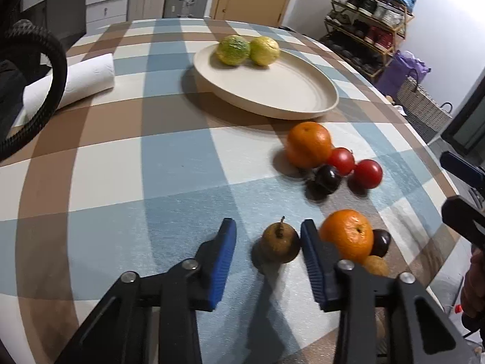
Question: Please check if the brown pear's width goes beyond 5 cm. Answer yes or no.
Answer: no

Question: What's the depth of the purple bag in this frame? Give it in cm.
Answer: Estimated at 109.6 cm.

